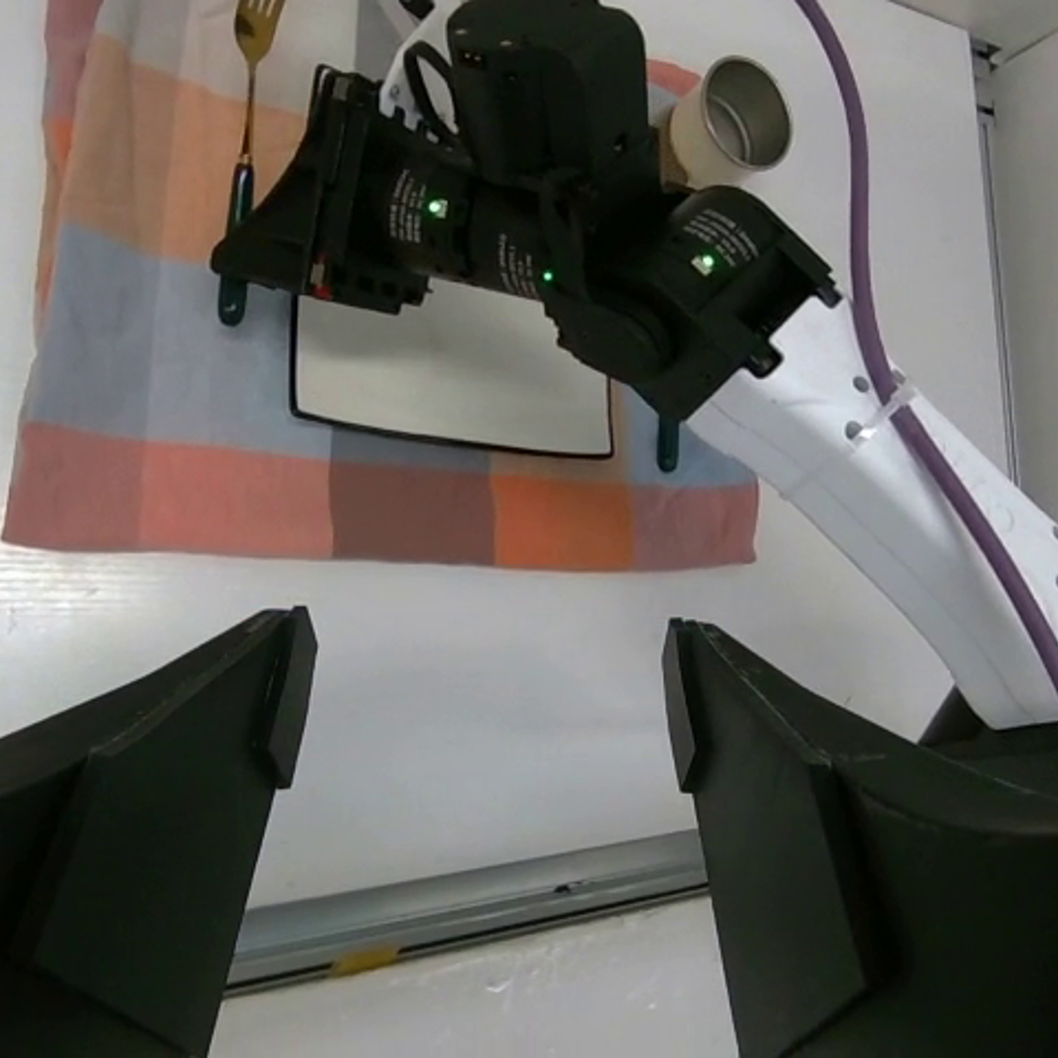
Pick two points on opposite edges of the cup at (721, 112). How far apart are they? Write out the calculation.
Actual span ≈ 6.9 cm
Edges: (704, 78), (751, 172)
Span in the image = √((751 - 704)² + (172 - 78)²) = 105 px
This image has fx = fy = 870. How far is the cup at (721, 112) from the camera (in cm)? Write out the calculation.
Distance = focal length · actual span / span in the image = 870 · 6.9 / 105 = 57.2 cm
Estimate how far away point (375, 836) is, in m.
0.513
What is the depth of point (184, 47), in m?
0.490
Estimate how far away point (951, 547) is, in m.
0.320
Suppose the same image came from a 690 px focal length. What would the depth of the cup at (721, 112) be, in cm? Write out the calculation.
Distance = focal length · actual span / span in the image = 690 · 6.9 / 105 = 45.3 cm
